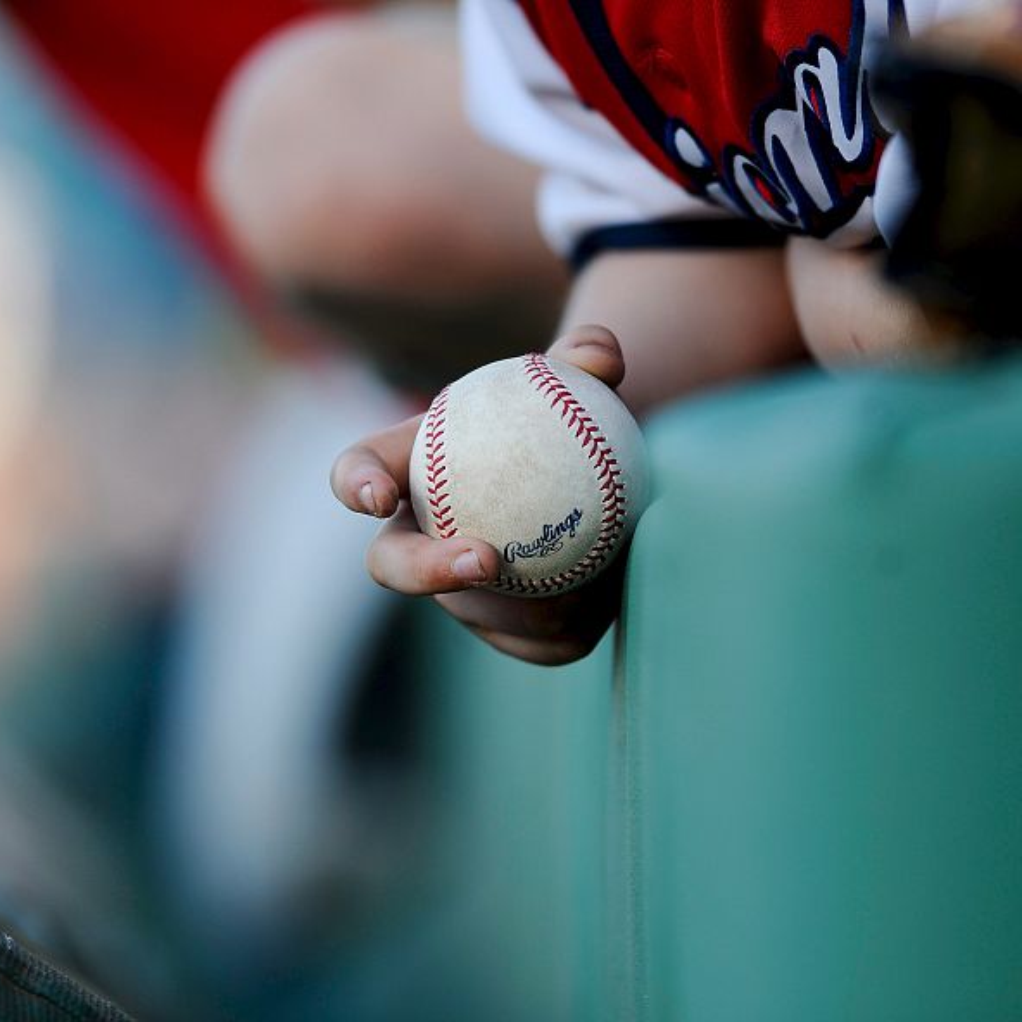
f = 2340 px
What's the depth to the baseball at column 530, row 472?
71.7 cm
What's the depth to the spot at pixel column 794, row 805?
60.9 cm
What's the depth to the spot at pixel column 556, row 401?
72.3 cm
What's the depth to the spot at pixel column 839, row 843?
60.2 cm
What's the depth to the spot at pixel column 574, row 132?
90.6 cm
